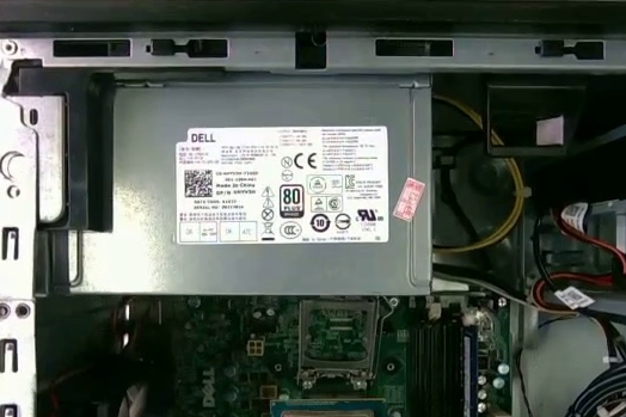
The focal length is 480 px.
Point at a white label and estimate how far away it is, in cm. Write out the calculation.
Location: (272, 185)
Edges: (175, 186), (387, 184)
Size in the image = sqrt((387 - 175)^2 + (186 - 184)^2) = 212 px
Physical size: about 7.7 cm
Depth = focal length * physical size / size in the image = 480 * 7.7 / 212 = 17.4 cm
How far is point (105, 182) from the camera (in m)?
0.172
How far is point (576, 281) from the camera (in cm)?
28.2
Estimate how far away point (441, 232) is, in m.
0.325
